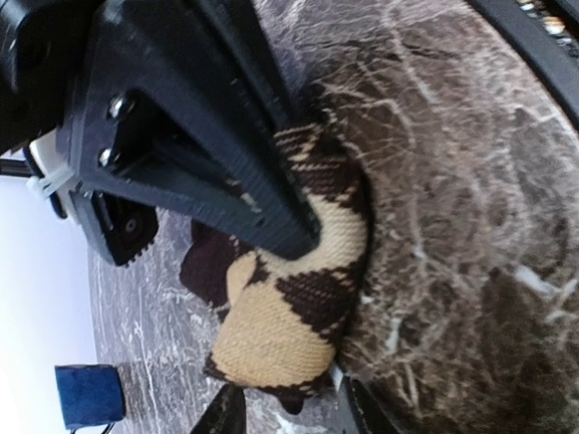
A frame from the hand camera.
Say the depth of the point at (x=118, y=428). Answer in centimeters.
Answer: approximately 42.3 centimeters
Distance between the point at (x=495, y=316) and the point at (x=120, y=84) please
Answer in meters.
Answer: approximately 0.105 meters
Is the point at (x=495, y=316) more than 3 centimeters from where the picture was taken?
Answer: yes
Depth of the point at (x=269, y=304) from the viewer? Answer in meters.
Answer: approximately 0.095 meters
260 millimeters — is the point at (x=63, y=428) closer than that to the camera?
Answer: no
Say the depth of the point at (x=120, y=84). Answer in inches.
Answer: approximately 2.7 inches
